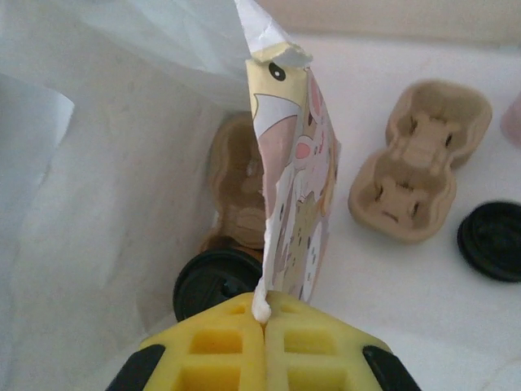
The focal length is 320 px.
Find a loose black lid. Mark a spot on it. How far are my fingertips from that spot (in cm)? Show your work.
Where the fingertips would meet: at (263, 310), depth ~ 9.4 cm
Loose black lid: at (491, 240), depth ~ 36.0 cm
Forward = object depth - fingertip depth = 36.0 - 9.4 = 26.6 cm
Right of the fingertips ~ 26.3 cm
Down from the fingertips ~ 1.8 cm
Total distance = sqrt(forward**2 + right**2 + down**2) = sqrt(26.6**2 + 26.3**2 + 1.8**2) = 37.4 cm
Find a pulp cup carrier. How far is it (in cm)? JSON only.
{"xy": [236, 187], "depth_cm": 28.5}
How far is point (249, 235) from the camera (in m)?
0.281
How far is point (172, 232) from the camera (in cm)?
26.0
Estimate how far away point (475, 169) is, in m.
0.430
